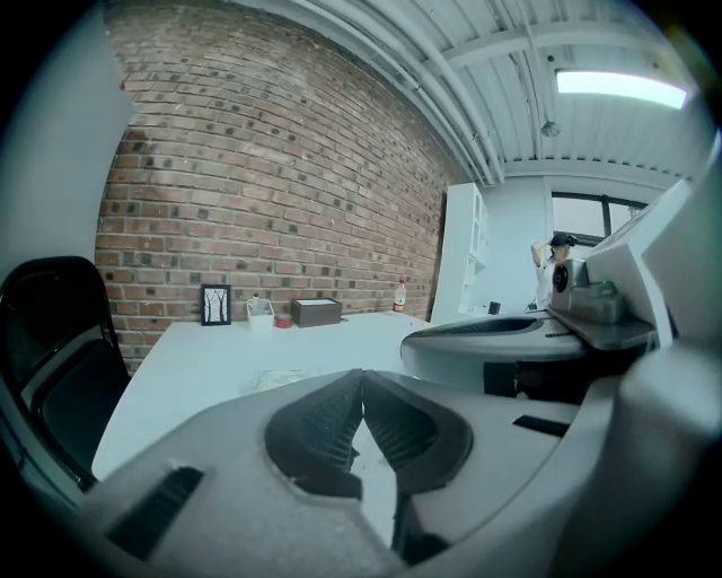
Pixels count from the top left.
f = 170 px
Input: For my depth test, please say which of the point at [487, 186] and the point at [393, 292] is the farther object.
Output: point at [487, 186]
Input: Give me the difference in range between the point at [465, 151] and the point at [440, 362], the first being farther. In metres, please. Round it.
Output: 1.4
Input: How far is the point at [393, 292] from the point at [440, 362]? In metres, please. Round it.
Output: 1.1
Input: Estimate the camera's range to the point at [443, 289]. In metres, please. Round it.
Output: 1.4
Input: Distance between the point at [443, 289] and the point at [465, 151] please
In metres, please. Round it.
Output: 1.6
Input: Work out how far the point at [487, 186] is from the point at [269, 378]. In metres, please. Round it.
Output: 3.1
